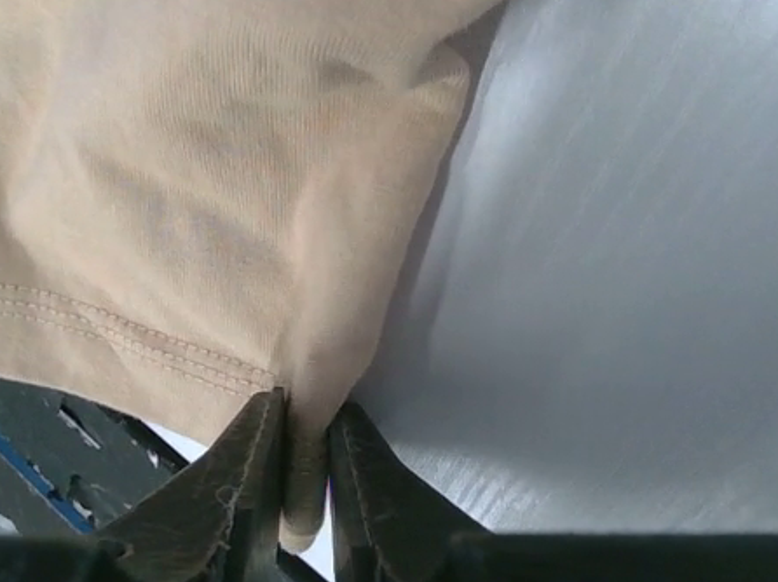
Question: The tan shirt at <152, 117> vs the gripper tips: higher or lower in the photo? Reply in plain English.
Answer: In the photo, the tan shirt at <152, 117> appears higher than the gripper tips.

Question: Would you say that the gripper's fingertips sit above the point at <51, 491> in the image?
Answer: Yes.

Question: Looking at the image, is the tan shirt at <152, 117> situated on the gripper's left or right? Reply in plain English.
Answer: To reach the tan shirt at <152, 117>, the hand has to go left.

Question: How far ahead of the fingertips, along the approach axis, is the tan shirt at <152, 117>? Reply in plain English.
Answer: Projected onto the approach axis, the distance from the fingertips to the tan shirt at <152, 117> comes to 2.8 cm.

